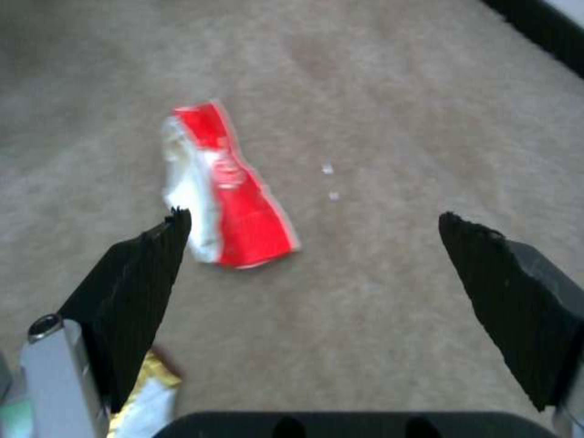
* **camera-nearest of the surface at (351, 371) and the surface at (59, 64):** the surface at (351, 371)
* **the wrapper at (234, 201) depth (from camera):** 10.7 in
* **the surface at (309, 398) depth value:** 10.1 in
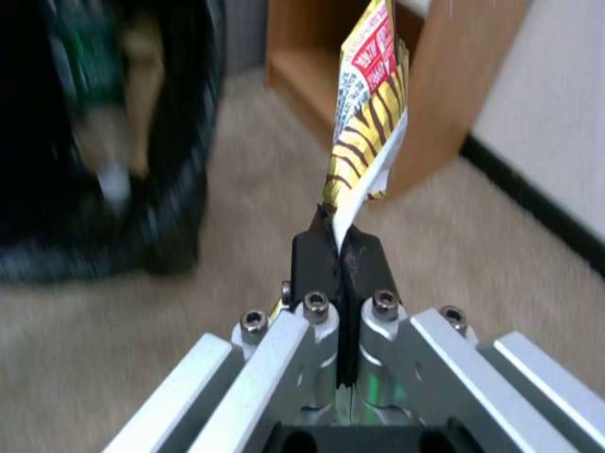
* **camera-nearest of the yellow striped wrapper at (368, 119) and the surface at (312, 179):** the yellow striped wrapper at (368, 119)
* **the surface at (363, 332) depth (from camera):** 3.6 in
* **the surface at (503, 129) depth value:** 26.6 in
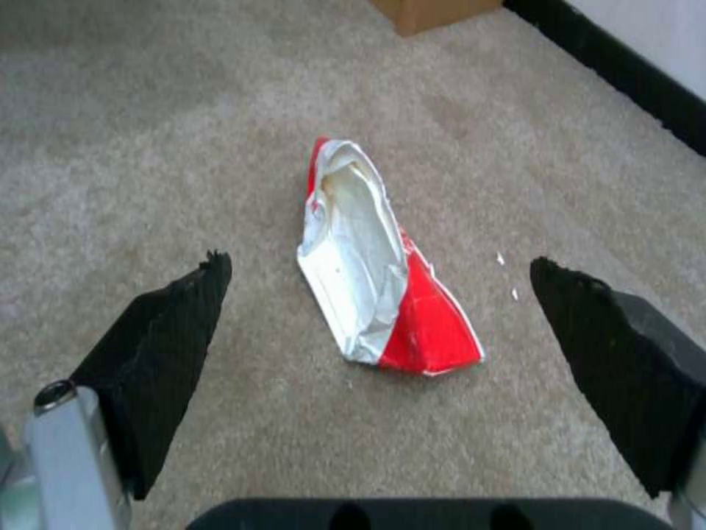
* **camera-nearest of the surface at (162, 491) and the surface at (462, 455):** the surface at (162, 491)
* **the crumpled red-and-white wrapper at (382, 294) depth (from camera):** 7.8 in
* **the surface at (148, 73) depth value:** 12.4 in
